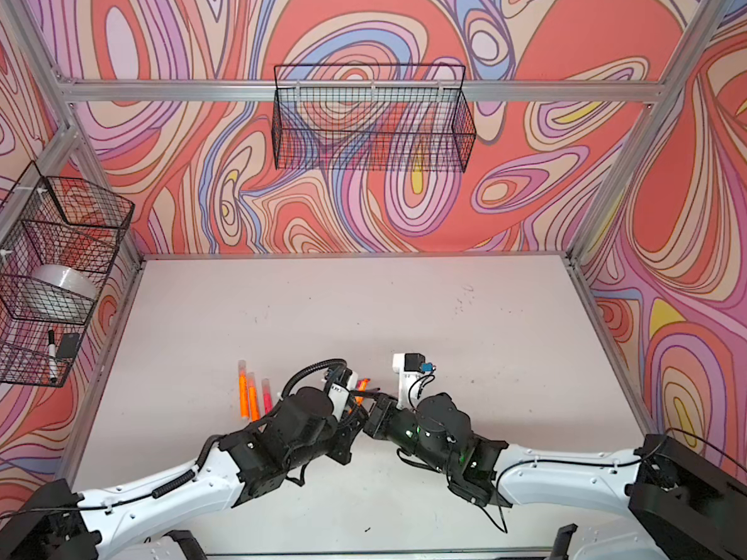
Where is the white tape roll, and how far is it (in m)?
(65, 282), 0.745 m
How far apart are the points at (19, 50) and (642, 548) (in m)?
1.207
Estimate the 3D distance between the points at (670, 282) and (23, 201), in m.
1.223
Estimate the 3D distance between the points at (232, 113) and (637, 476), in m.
0.938
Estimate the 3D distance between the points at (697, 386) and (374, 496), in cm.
63.8
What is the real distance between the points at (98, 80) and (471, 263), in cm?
96.6
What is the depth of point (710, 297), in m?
0.829
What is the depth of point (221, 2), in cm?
82.8
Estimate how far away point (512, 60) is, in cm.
91.7
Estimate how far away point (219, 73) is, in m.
0.922
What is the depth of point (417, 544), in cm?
79.1
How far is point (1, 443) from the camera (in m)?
0.770
